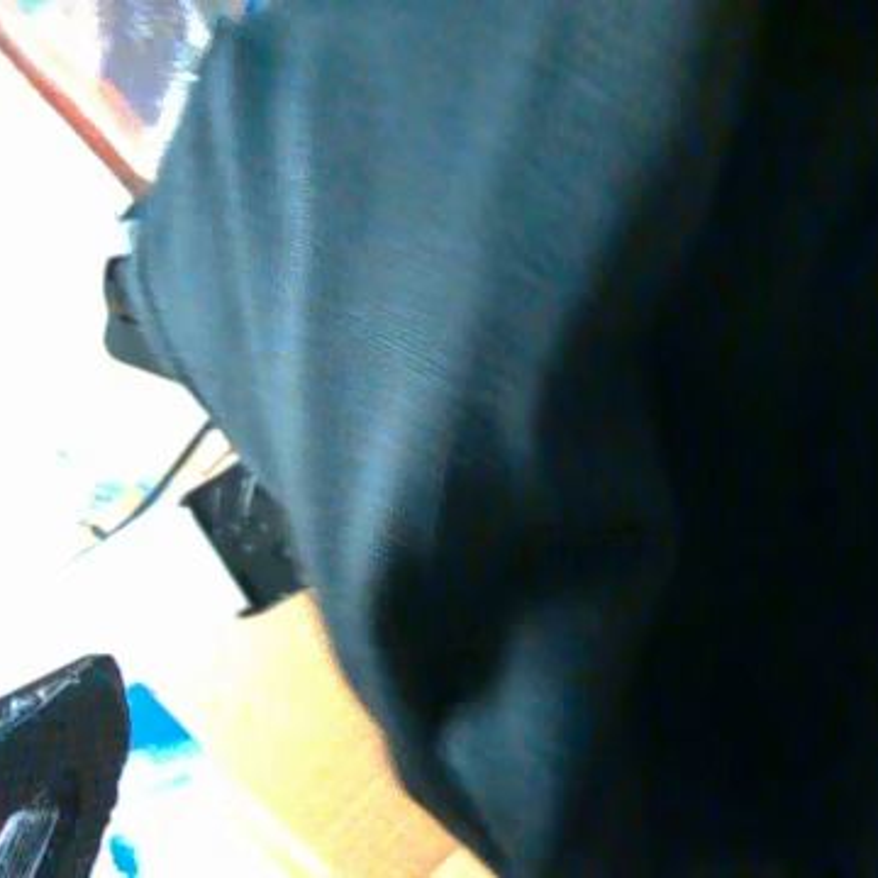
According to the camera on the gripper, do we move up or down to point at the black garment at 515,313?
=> up
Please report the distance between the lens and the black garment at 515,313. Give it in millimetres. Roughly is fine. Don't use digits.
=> sixty-nine millimetres
